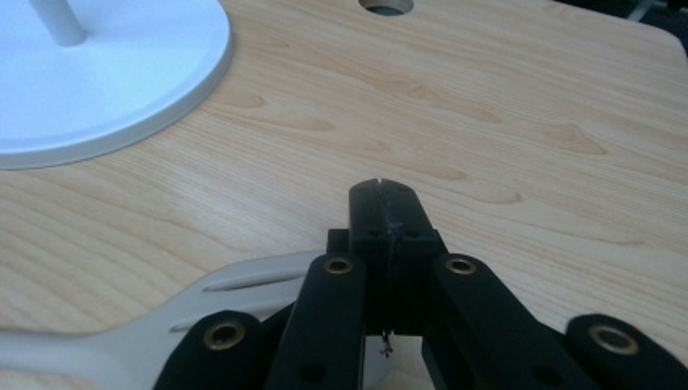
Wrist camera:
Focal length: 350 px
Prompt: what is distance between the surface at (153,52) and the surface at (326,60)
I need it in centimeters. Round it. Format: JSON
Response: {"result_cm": 12}

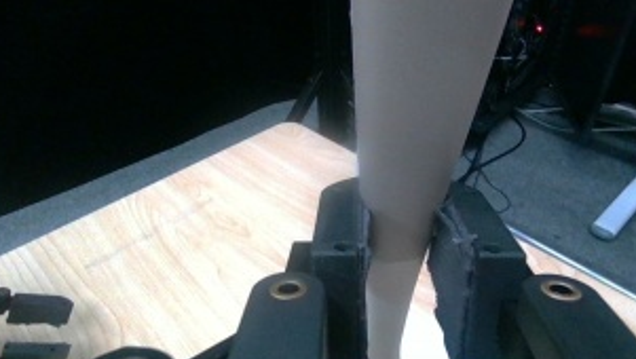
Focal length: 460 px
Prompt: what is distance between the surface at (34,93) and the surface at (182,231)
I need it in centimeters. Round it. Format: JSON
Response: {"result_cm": 93}

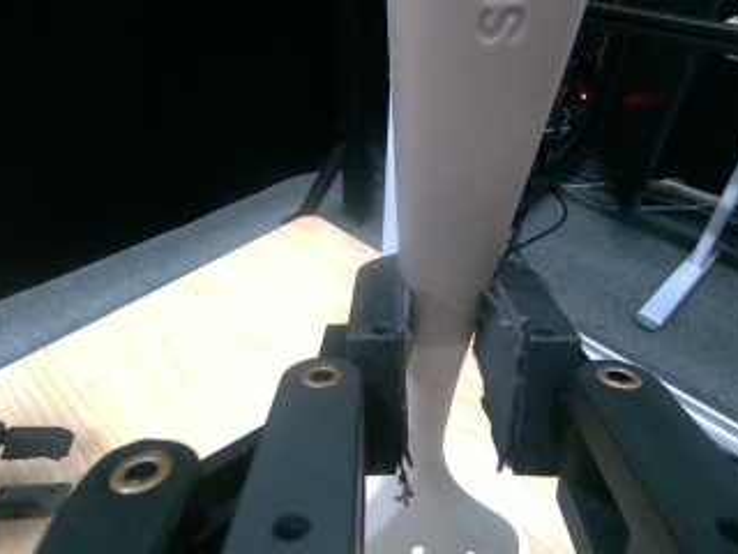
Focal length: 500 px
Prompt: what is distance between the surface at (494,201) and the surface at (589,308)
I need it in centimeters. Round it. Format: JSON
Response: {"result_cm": 148}

